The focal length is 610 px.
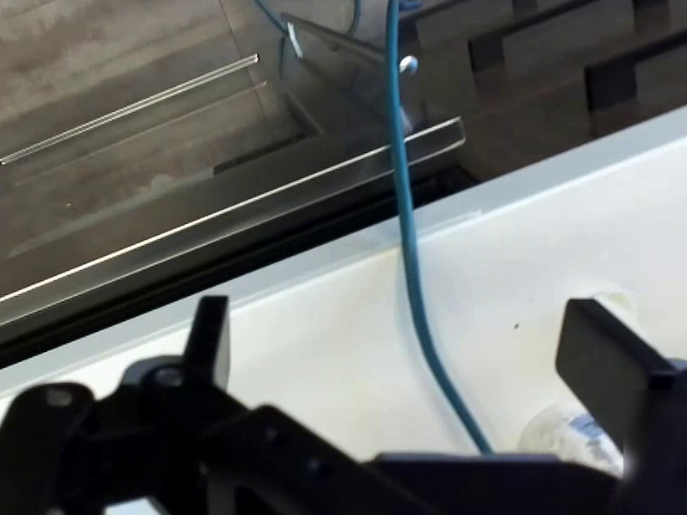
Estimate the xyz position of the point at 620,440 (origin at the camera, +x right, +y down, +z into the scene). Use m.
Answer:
(0.058, 0.039, 0.137)

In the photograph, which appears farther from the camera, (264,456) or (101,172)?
(101,172)

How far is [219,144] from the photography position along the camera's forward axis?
1080mm

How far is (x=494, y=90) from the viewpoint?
56.5 centimetres

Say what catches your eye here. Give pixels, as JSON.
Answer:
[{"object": "blue cable", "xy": [414, 279]}]

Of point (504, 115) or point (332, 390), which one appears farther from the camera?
point (504, 115)

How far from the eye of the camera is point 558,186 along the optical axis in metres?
0.36

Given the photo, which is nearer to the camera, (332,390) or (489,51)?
(332,390)

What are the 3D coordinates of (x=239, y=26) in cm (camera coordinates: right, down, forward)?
(-18.4, -41.0, 107.2)

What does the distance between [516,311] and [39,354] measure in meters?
0.29

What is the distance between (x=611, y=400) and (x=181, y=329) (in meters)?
0.25

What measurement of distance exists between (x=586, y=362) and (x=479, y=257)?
21.3 centimetres

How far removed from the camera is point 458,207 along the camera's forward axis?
36.7 cm

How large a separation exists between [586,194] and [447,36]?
606mm

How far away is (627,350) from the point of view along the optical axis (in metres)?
0.14

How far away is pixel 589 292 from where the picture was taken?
1.275ft

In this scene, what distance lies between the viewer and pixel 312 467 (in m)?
0.09

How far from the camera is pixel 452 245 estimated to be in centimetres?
35.8
